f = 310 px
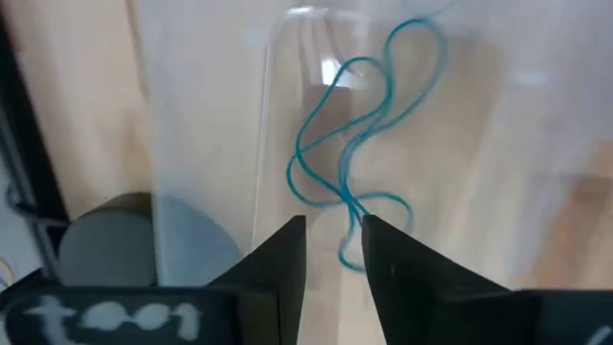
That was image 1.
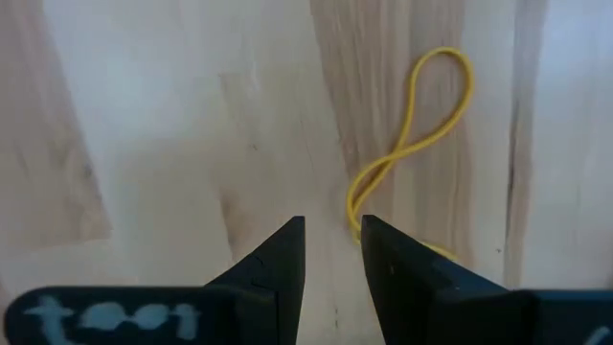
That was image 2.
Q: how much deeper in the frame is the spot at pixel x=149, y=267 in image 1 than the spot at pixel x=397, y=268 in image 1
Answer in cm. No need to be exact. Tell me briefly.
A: About 14cm further away.
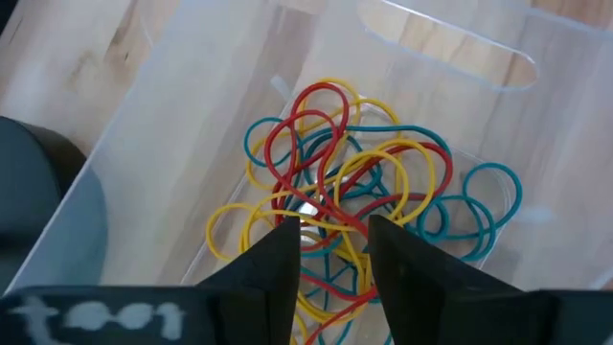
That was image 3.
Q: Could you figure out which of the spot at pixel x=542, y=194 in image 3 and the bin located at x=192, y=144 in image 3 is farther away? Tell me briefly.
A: The bin located at x=192, y=144 in image 3 sits farther back.
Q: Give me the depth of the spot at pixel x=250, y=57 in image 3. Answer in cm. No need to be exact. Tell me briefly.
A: Its depth is about 18cm.
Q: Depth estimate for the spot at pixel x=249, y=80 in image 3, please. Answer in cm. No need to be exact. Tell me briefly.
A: 18cm.
